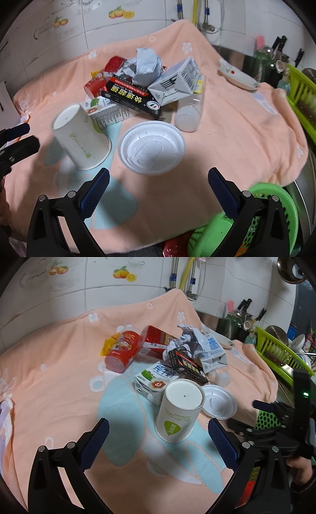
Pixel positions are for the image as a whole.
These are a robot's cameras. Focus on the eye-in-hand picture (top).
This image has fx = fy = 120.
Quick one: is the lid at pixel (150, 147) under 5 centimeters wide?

Nope.

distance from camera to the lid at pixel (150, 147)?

17.6 centimeters.

